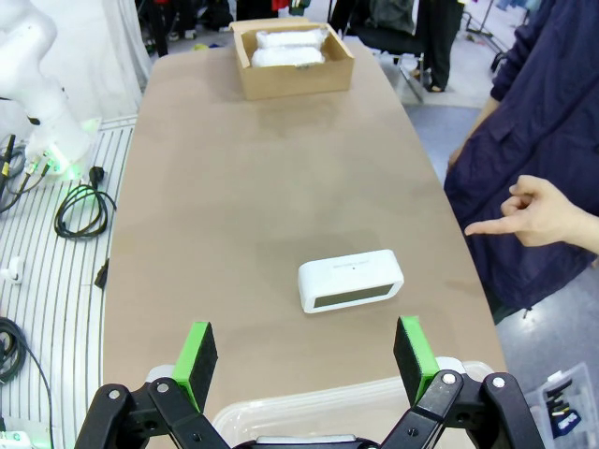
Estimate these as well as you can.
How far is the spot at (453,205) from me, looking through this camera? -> Depth: 28 inches.
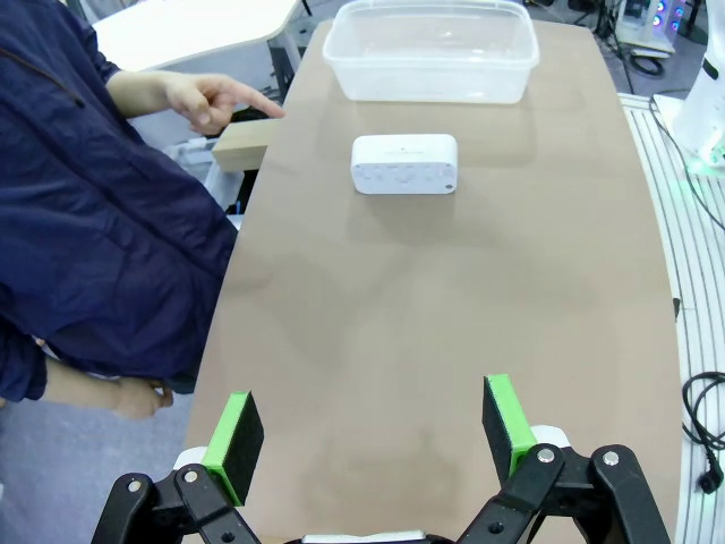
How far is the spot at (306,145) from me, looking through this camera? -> Depth: 24 inches.
